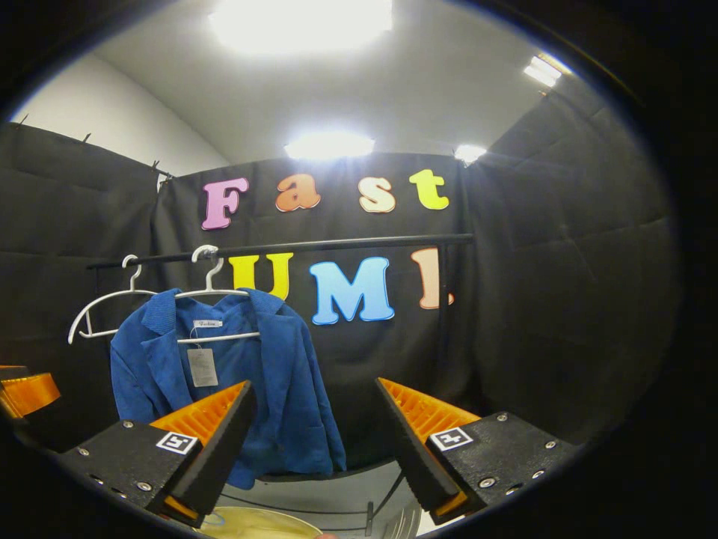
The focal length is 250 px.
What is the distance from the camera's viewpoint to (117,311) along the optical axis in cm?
80.1

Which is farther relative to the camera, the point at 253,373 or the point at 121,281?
the point at 121,281

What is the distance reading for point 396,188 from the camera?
3.921ft

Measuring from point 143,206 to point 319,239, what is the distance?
1311 millimetres

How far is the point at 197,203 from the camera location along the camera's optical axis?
46.08 inches

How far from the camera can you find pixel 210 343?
1.200 ft

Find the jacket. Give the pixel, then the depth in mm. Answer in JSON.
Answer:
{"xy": [274, 373], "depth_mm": 403}

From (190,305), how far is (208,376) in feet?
0.53

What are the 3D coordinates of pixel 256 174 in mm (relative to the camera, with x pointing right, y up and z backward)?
(-571, 636, -1202)

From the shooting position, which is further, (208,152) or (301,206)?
(208,152)

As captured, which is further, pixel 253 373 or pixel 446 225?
pixel 446 225

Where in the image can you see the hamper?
(259, 524)

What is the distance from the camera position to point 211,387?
13.28 inches

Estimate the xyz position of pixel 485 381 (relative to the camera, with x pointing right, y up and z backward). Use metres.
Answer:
(0.607, -0.553, -0.870)

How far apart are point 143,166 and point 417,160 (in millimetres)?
1899

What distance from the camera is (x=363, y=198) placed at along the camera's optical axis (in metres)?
1.18

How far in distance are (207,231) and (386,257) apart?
1006 mm

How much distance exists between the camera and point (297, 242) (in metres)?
1.16

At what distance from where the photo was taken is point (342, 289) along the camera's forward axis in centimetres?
109.4
